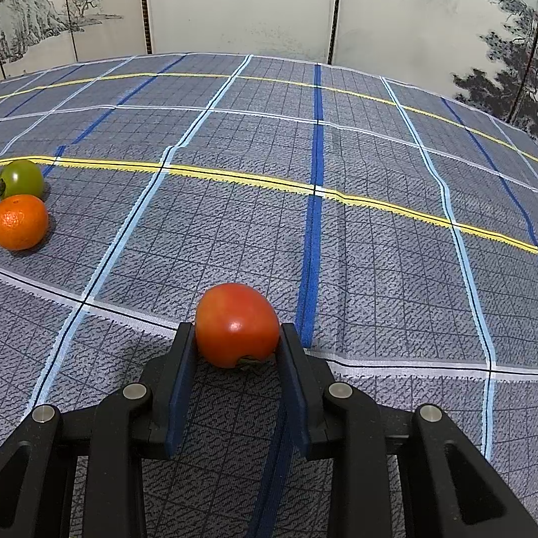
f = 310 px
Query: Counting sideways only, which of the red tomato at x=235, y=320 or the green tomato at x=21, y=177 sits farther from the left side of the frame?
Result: the red tomato
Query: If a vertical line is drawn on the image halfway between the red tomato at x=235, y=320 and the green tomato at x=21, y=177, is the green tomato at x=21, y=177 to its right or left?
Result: left
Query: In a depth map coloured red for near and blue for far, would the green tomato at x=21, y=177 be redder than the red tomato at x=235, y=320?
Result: no
